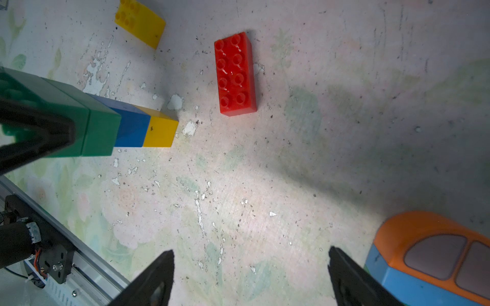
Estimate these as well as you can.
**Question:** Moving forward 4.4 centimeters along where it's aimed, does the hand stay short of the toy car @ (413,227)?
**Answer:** no

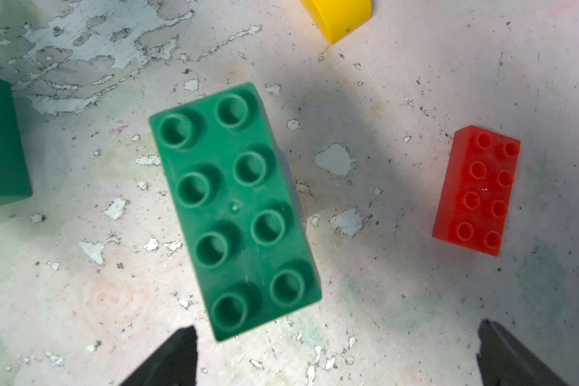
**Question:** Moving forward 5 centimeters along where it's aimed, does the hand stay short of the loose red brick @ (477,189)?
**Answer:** yes

